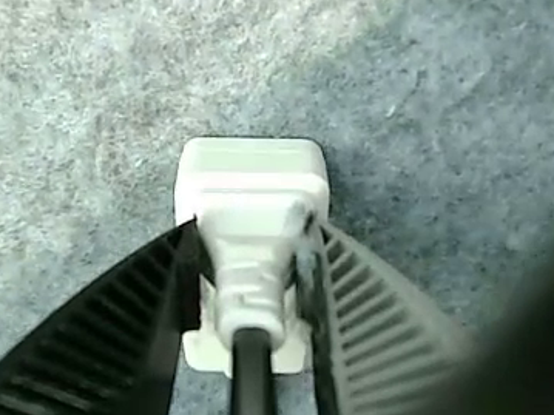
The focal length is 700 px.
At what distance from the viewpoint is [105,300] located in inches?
4.06

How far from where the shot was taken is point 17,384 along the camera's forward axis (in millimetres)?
88

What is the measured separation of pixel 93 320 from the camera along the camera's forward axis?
0.100m

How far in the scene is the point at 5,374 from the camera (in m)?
0.089

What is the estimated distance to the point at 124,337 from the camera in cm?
10.0

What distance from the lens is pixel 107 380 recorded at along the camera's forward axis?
0.305 feet

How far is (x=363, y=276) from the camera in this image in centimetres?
10.7

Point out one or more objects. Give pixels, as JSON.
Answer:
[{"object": "white socket", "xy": [250, 179]}, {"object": "white plug", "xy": [250, 307]}]

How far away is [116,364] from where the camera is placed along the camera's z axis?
0.314 ft
